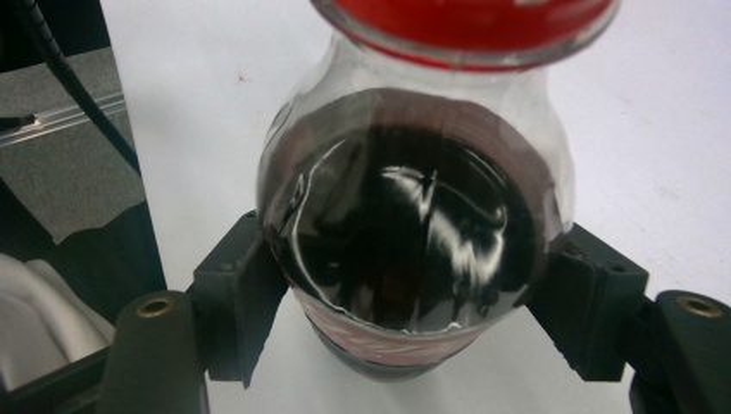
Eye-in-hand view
I'd like to know how much farther the spot at pixel (59, 351) is than the spot at pixel (524, 352) from where the camera is. I need it in cm. Number only.
=> 6.1
For this image, determine the depth of the shoulder seen at (406, 226). I need it in cm. Number only.
=> 7.0
Pick the nearer of the spot at pixel (468, 359) and the spot at pixel (271, 57).
=> spot at pixel (468, 359)
